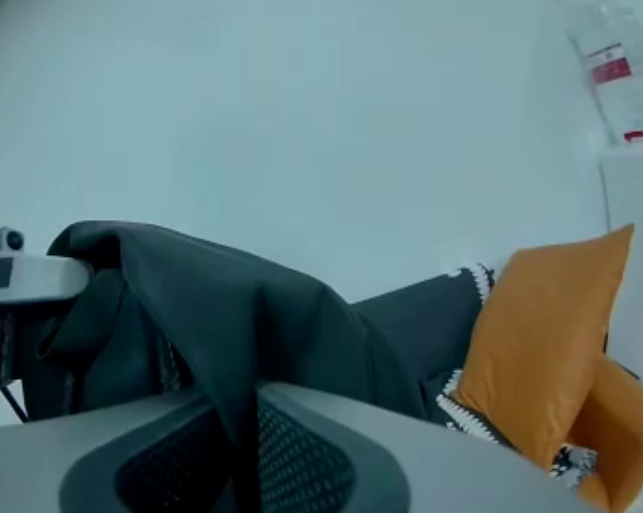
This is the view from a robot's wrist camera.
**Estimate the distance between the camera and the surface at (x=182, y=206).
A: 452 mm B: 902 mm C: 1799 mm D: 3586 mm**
B

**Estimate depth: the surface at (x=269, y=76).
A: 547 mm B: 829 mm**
B

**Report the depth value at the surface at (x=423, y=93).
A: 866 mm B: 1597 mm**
A

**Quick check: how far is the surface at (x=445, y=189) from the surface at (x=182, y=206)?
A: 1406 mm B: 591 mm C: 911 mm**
C

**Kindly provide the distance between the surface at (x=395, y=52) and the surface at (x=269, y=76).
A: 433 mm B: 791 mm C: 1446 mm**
A

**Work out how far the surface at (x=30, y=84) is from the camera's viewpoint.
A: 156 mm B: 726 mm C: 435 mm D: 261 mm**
B

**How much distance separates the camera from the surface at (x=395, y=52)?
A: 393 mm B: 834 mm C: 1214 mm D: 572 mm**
B

